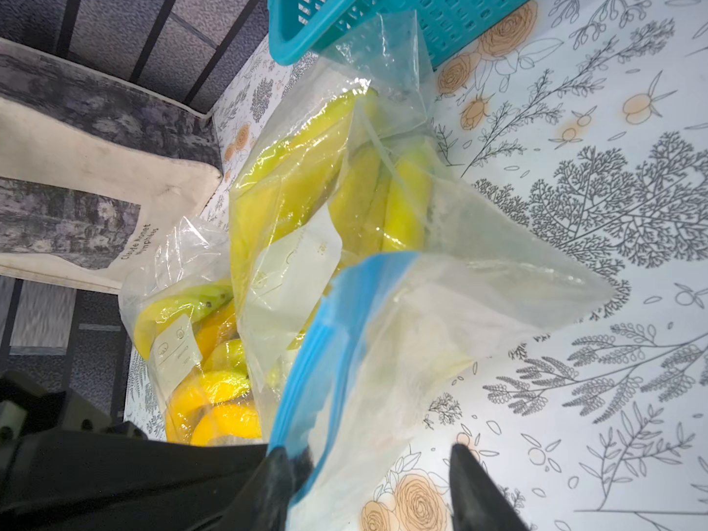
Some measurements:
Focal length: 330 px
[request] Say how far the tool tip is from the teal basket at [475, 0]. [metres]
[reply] 0.248 metres
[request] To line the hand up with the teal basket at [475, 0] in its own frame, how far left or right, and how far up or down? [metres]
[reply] right 0.067 metres, up 0.140 metres
